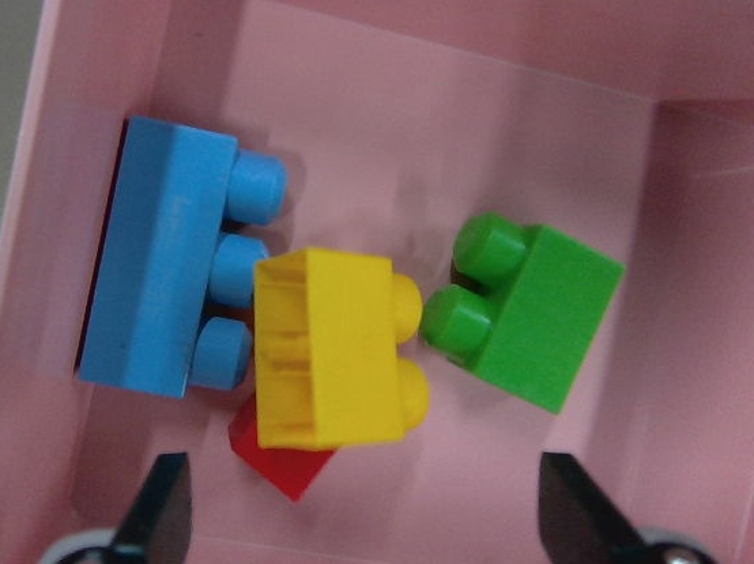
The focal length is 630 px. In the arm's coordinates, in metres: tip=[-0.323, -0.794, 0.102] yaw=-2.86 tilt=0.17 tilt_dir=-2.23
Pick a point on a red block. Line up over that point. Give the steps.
Red block: pixel (285, 462)
Where the gripper would land: (358, 443)
Gap right in the picture ≈ -0.017 m
Gap up in the picture ≈ -0.025 m
Picture right, in the arm's axes = (cos(yaw), sin(yaw)) = (cos(-2.86), sin(-2.86)) = (-0.961, -0.278)
Picture up, in the arm's axes = (-sin(yaw), cos(yaw)) = (0.278, -0.961)
Move = gap right * picture right + gap up * picture up = -0.017 * (-0.961, -0.278) + (-0.025) * (0.278, -0.961) = (0.009, 0.029) m
New position = tip + move = (-0.323, -0.794) + (0.009, 0.029) = (-0.314, -0.765) m
Length of the move = sqrt(0.009^2 + 0.029^2) = 0.030 m
Lined up before moving (within 0.02 m)? 0.030 >= 0.02, so no
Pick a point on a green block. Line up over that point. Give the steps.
Green block: pixel (536, 311)
Where the gripper would land: (358, 443)
Gap right in the picture ≈ 0.079 m
Gap up in the picture ≈ 0.028 m
Picture right, in the arm's axes = (cos(yaw), sin(yaw)) = (cos(-2.86), sin(-2.86)) = (-0.961, -0.278)
Picture up, in the arm's axes = (-sin(yaw), cos(yaw)) = (0.278, -0.961)
Move = gap right * picture right + gap up * picture up = 0.079 * (-0.961, -0.278) + 0.028 * (0.278, -0.961) = (-0.068, -0.049) m
New position = tip + move = (-0.323, -0.794) + (-0.068, -0.049) = (-0.391, -0.843) m
Length of the move = sqrt((-0.068)^2 + (-0.049)^2) = 0.084 m
Lined up before moving (within 0.02 m)? 0.084 >= 0.02, so no
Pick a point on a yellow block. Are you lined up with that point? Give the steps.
Yellow block: pixel (332, 347)
Where the gripper would land: (358, 443)
Gap right in the picture ≈ -0.006 m
Gap up in the picture ≈ 0.027 m
Picture right, in the arm's axes = (cos(yaw), sin(yaw)) = (cos(-2.86), sin(-2.86)) = (-0.961, -0.278)
Picture up, in the arm's axes = (-sin(yaw), cos(yaw)) = (0.278, -0.961)
Move = gap right * picture right + gap up * picture up = -0.006 * (-0.961, -0.278) + 0.027 * (0.278, -0.961) = (0.013, -0.024) m
New position = tip + move = (-0.323, -0.794) + (0.013, -0.024) = (-0.310, -0.818) m
Length of the move = sqrt(0.013^2 + (-0.024)^2) = 0.027 m
Lined up (within 0.02 m)? 0.027 >= 0.02, so no
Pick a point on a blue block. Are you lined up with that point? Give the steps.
Blue block: pixel (170, 271)
Where the gripper would land: (358, 443)
Gap right in the picture ≈ -0.056 m
Gap up in the picture ≈ 0.047 m
Picture right, in the arm's axes = (cos(yaw), sin(yaw)) = (cos(-2.86), sin(-2.86)) = (-0.961, -0.278)
Picture up, in the arm's axes = (-sin(yaw), cos(yaw)) = (0.278, -0.961)
Move = gap right * picture right + gap up * picture up = -0.056 * (-0.961, -0.278) + 0.047 * (0.278, -0.961) = (0.067, -0.030) m
New position = tip + move = (-0.323, -0.794) + (0.067, -0.030) = (-0.256, -0.824) m
Length of the move = sqrt(0.067^2 + (-0.030)^2) = 0.073 m
Lined up (within 0.02 m)? 0.073 >= 0.02, so no
